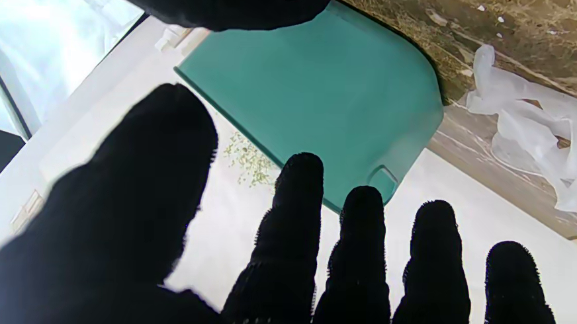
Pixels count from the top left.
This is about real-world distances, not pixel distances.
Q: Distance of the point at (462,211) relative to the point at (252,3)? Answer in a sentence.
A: The distance from the point at (252,3) to the point at (462,211) is 19.2 in.
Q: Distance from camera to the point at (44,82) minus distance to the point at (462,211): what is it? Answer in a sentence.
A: Relative to the point at (462,211), the point at (44,82) is further back by 56.4 in.
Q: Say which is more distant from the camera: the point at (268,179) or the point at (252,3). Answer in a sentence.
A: Out of the point at (268,179) and the point at (252,3), the one further from the camera is the point at (268,179).
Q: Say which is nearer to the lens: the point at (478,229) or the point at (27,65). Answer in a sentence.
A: Between the point at (27,65) and the point at (478,229), the nearer to the camera turns out to be the point at (478,229).
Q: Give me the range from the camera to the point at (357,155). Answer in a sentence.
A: The point at (357,155) appears at a camera distance of 11.1 in.
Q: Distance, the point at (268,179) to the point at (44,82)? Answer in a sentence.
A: The direct distance between the point at (268,179) and the point at (44,82) works out to 71.3 in.
